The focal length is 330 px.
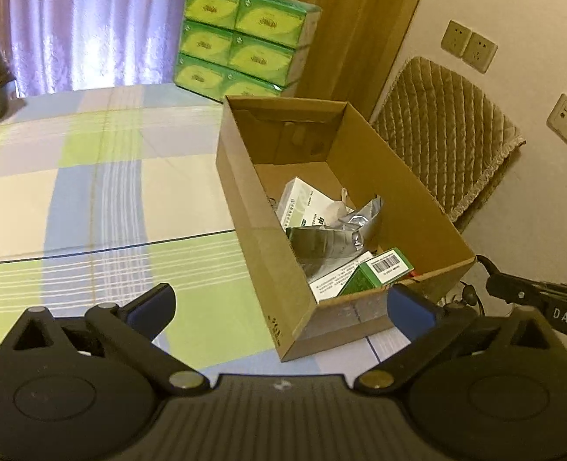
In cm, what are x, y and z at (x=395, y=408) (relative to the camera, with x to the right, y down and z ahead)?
(2.1, 3.5, 5.3)

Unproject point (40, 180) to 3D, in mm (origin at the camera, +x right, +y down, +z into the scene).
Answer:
(-381, -71, 400)

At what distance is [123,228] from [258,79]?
0.390 m

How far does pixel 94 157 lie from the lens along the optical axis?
1.517 ft

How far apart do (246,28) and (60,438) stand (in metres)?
0.648

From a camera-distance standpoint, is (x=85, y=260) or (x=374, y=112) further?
(x=374, y=112)

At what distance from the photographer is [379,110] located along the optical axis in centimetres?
100.5

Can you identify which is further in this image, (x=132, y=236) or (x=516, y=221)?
(x=516, y=221)

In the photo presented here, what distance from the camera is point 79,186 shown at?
1.367 ft

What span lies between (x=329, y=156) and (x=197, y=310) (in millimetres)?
375

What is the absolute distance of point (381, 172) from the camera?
46.1 cm

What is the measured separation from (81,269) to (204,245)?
163mm

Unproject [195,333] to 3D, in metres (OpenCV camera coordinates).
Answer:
(-0.095, 0.113, 0.333)

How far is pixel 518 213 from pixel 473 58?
0.422 meters

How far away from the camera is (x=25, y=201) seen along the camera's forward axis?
368 mm

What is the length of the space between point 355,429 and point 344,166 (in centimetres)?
53.0

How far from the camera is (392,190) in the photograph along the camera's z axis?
44.3 cm

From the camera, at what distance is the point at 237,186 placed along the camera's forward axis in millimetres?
402

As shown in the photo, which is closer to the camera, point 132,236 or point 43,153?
point 132,236

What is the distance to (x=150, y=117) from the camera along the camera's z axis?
0.570m

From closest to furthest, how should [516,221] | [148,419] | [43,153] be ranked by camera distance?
[148,419], [43,153], [516,221]

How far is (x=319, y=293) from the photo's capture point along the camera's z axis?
340mm

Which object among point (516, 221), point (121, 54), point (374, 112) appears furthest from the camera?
point (121, 54)
